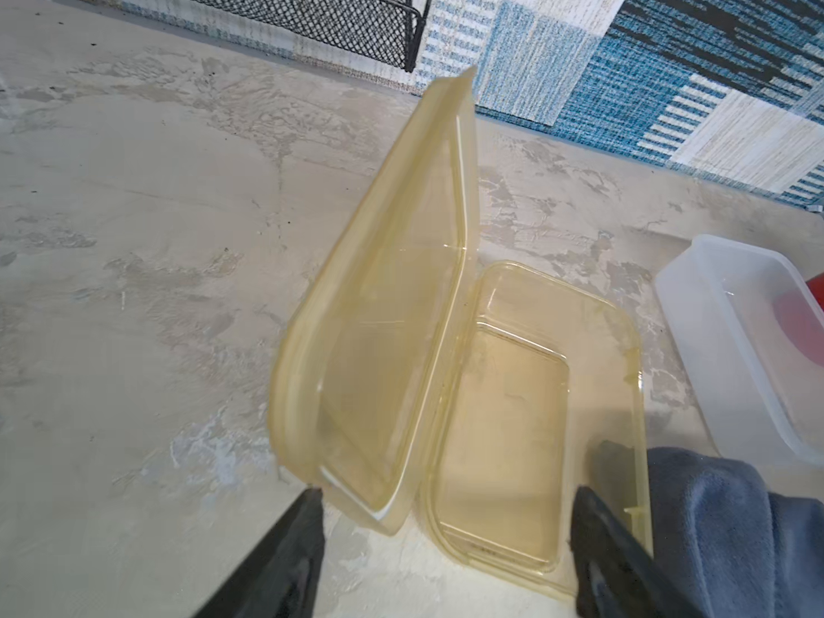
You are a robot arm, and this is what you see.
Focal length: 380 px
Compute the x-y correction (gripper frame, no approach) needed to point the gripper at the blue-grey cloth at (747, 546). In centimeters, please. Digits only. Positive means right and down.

[15.5, 11.2]

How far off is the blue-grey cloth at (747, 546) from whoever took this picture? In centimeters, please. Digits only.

19.6

